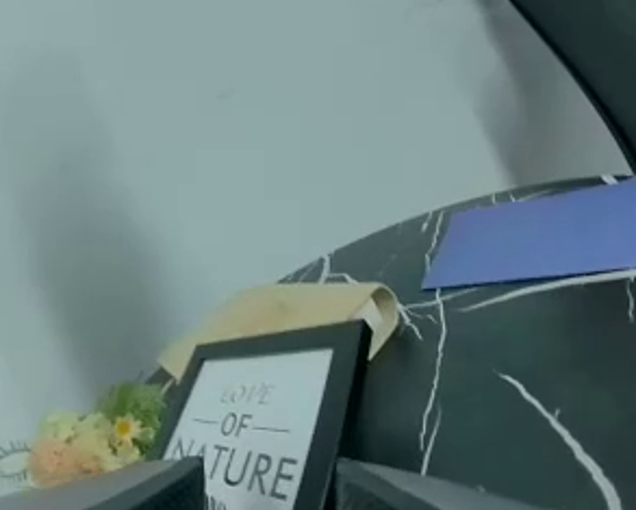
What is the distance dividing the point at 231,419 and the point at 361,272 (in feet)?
0.840

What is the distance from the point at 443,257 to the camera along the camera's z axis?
1.086ft

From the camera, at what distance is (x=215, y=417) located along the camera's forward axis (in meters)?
0.184

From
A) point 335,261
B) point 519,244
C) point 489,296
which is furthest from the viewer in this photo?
point 335,261

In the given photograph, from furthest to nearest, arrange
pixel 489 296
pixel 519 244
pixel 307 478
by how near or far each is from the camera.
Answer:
pixel 519 244, pixel 489 296, pixel 307 478

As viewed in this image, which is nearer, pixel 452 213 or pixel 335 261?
pixel 452 213

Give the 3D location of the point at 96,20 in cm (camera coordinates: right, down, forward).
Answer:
(-34.5, -40.2, 41.5)

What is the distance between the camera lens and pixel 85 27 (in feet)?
1.355

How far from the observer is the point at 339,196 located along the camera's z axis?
0.555 metres

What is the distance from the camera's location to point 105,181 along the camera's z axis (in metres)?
0.482

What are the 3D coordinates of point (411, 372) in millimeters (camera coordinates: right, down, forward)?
(66, 79, 218)

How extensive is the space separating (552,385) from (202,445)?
205mm

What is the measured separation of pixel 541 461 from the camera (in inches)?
4.85

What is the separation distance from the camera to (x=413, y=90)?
53.1 cm

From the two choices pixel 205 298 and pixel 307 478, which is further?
pixel 205 298

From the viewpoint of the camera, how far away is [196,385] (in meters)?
0.214

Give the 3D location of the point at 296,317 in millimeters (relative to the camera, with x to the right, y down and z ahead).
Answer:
(-18, 54, 275)

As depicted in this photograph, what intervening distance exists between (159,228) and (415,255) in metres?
0.407

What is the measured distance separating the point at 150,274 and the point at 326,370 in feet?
1.562

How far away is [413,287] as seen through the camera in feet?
1.018

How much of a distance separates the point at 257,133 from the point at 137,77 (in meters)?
0.217

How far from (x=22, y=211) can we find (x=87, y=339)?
0.922 ft

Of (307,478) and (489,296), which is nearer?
(307,478)
